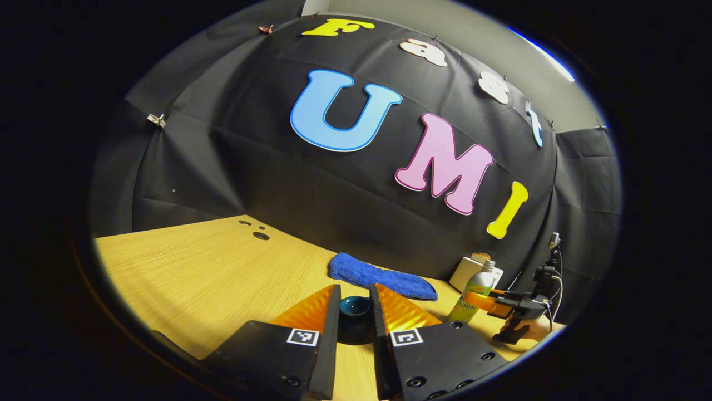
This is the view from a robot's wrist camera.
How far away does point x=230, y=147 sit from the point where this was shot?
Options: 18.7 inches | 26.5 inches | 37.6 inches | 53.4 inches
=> 18.7 inches
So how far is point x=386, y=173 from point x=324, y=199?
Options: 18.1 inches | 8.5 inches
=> 8.5 inches
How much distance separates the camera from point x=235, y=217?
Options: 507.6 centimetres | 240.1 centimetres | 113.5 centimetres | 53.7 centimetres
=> 53.7 centimetres
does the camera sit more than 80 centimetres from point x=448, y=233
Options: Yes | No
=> No
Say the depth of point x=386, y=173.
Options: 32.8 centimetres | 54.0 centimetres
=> 54.0 centimetres
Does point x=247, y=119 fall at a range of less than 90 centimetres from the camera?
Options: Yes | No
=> Yes
